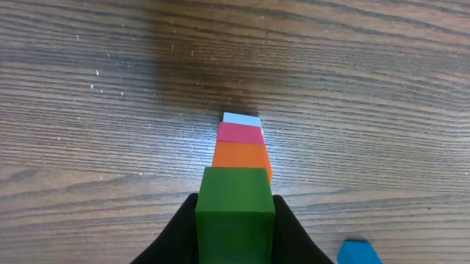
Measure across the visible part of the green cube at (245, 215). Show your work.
Real size ≈ 2.6 cm
Endpoints: (195, 215), (275, 215)
Size in the image = 275 - 195 = 80 px
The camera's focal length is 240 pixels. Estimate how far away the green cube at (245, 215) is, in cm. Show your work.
Distance from the camera = focal length * real size / size in the image = 240 * 2.6 / 80 = 7.8 cm
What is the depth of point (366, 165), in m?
0.189
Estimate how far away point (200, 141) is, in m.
0.180
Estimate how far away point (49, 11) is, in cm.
14.6
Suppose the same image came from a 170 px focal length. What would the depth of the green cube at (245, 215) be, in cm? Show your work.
Distance from the camera = focal length * real size / size in the image = 170 * 2.6 / 80 = 5.5 cm
